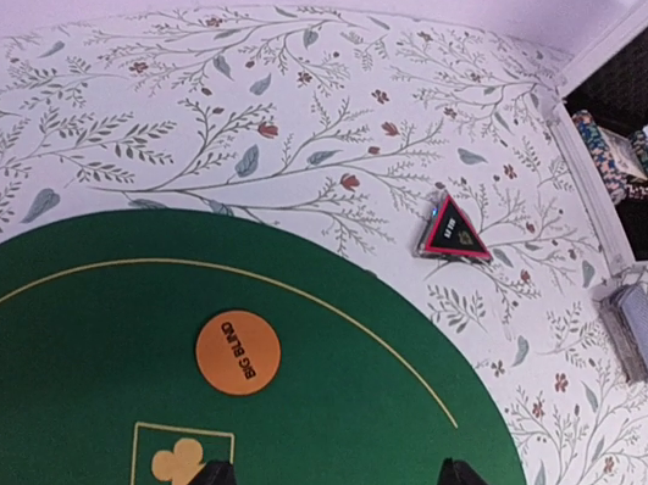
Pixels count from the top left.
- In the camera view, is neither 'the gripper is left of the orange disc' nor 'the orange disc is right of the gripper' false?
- no
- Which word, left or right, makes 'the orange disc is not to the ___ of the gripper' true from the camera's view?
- right
